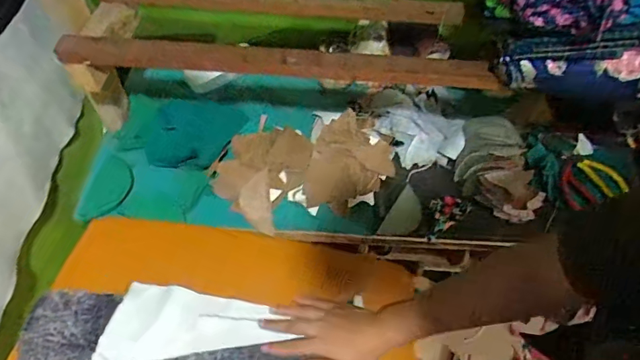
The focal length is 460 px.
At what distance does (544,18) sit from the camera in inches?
20.25

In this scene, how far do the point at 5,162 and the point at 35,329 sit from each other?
25.4 cm

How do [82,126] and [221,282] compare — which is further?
[82,126]

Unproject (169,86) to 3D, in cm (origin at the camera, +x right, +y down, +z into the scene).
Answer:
(-30.1, -18.6, 91.8)

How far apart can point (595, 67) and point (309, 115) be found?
1.617 feet

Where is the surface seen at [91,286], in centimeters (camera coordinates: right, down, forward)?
(-29.6, 13.8, 59.4)

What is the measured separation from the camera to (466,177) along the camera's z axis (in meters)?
0.806

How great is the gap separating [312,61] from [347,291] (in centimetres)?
31.8

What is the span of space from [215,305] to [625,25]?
0.601 m

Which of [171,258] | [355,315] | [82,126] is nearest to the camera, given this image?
[355,315]

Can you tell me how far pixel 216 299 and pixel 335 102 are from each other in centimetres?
48.2

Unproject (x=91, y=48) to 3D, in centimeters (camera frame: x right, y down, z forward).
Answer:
(-31.6, -18.1, 63.5)

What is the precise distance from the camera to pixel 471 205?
78.8 cm

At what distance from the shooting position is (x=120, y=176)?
81.3 cm

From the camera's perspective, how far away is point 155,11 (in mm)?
876

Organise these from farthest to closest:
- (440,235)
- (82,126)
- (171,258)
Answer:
(82,126)
(440,235)
(171,258)

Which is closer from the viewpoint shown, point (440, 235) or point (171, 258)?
point (171, 258)

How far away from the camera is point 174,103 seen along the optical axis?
84.3cm

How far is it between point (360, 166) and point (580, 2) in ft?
1.324

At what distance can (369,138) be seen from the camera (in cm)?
83.6

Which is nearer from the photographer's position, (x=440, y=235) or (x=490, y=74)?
(x=490, y=74)

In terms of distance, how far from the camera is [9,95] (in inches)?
26.51

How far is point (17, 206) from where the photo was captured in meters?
0.685
